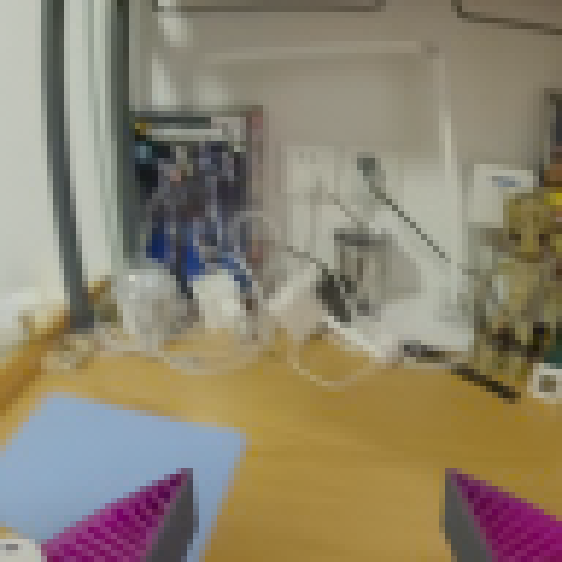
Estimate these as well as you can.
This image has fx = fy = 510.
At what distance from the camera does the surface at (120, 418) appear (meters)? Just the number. 0.578
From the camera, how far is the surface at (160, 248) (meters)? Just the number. 0.805
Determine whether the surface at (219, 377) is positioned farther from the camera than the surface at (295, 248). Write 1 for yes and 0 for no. 0
